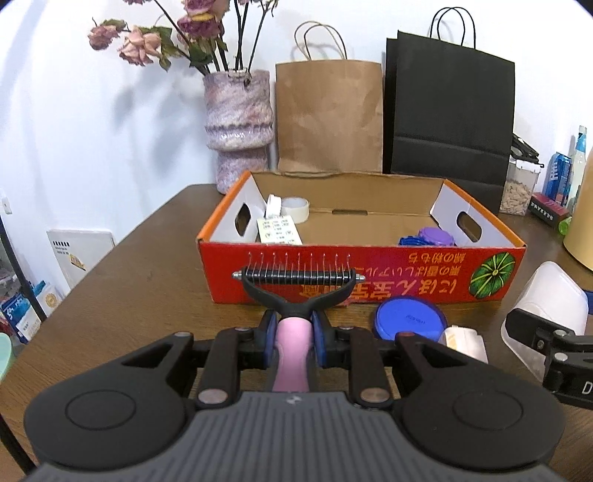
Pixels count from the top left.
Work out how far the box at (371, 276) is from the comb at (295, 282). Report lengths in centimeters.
I get 8.4 cm.
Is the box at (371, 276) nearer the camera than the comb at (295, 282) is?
No
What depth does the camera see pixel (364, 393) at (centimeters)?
It's 6.0 cm away.
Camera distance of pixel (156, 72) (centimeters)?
Roughly 49.8 cm.
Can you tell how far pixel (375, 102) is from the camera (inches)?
Looks like 17.6 in.
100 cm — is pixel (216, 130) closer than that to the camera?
Yes
